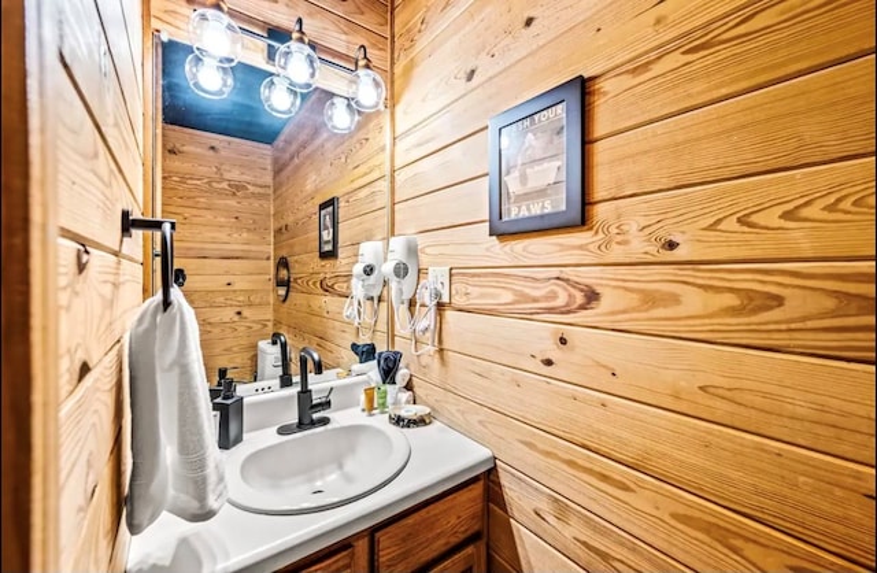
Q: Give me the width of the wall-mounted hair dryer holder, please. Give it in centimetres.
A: 10.5 cm
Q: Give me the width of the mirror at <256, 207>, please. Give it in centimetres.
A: 83.2 cm
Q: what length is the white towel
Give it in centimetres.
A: 32.3 cm
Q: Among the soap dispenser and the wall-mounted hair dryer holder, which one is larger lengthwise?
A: The wall-mounted hair dryer holder
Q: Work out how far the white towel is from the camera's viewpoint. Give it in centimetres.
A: 63.9 cm
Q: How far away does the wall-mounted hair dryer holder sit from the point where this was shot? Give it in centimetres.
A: 124.0 cm
